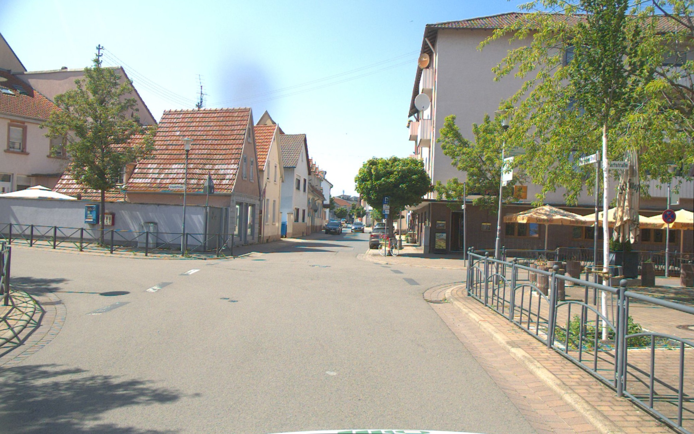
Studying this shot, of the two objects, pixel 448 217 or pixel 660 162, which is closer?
pixel 660 162

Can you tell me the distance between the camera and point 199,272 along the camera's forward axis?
56.2 ft

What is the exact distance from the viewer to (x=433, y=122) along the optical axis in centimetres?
3393

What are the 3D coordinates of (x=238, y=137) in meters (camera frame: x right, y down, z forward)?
(-6.40, -4.04, 32.70)

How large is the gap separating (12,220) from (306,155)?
3076 cm

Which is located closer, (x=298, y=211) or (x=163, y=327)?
(x=163, y=327)

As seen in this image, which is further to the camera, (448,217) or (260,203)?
(260,203)

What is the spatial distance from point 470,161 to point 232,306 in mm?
20218

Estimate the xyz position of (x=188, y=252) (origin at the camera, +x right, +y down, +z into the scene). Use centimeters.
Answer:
(-675, 154, 2398)

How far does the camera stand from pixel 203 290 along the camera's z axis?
530 inches

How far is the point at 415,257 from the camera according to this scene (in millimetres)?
28994

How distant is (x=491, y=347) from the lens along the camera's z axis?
789 centimetres

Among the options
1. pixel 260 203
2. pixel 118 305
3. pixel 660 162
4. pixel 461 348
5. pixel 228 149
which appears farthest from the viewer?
pixel 260 203

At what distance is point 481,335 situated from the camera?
28.6ft

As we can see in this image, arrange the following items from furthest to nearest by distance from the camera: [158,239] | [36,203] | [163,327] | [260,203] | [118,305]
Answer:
1. [260,203]
2. [36,203]
3. [158,239]
4. [118,305]
5. [163,327]

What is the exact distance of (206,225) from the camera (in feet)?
87.0

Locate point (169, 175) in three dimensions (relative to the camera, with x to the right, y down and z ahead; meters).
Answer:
(-10.11, -1.99, 32.22)

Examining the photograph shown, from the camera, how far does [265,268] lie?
727 inches

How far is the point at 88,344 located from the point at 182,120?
2880 centimetres

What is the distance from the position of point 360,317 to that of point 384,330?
1186mm

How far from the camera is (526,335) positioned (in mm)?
8065

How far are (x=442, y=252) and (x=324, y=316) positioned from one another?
2299 centimetres

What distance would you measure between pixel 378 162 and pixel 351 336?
2358cm
